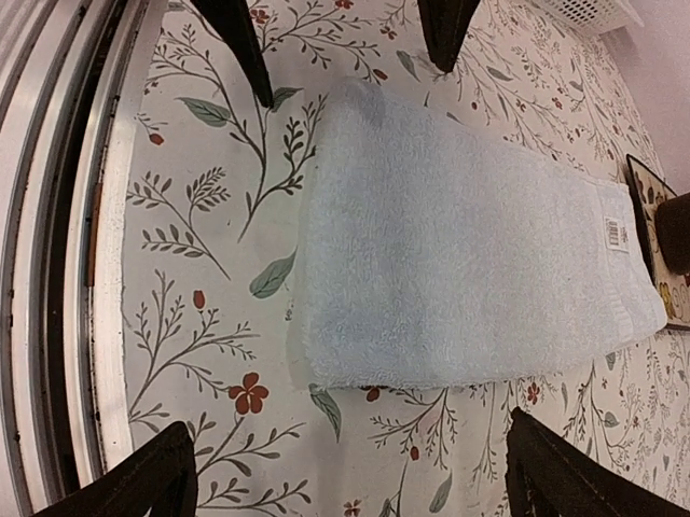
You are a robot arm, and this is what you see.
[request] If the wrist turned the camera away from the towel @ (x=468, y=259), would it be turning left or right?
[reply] Left
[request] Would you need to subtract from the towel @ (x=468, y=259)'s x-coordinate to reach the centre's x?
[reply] Yes
